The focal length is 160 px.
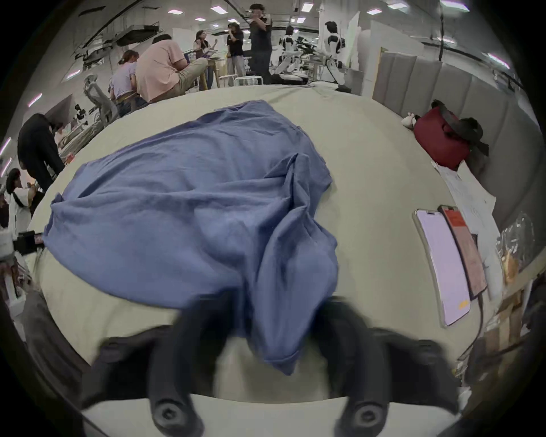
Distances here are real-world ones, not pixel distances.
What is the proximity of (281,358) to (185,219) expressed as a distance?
14.2cm

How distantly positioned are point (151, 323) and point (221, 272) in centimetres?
7.9

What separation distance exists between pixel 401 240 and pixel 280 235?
137 millimetres

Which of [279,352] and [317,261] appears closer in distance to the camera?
[279,352]

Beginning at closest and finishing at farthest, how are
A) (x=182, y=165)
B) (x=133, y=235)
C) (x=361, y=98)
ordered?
(x=133, y=235) < (x=182, y=165) < (x=361, y=98)

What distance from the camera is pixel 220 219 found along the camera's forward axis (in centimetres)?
14.0

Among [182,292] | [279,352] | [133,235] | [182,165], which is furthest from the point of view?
[182,165]

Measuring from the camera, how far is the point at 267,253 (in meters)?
0.114

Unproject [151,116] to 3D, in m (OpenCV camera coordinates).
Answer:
(-0.502, -0.425, 0.459)

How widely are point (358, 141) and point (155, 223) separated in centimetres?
35.2

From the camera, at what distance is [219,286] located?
0.111 meters

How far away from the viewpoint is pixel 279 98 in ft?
1.460

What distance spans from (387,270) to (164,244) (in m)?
0.213

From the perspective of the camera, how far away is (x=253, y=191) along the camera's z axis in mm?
167

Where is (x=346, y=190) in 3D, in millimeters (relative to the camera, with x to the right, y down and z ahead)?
(89, -34, 181)

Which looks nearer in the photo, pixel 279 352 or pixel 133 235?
pixel 279 352

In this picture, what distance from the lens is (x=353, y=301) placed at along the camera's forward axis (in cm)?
10.9

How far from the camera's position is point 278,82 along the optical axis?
256.9 cm

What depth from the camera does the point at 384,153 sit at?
0.249m

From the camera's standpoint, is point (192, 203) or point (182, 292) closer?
point (182, 292)

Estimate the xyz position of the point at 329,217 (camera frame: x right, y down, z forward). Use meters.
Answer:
(0.057, -0.001, 0.157)

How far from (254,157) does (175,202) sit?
114mm

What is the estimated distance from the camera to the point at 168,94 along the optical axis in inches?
35.27
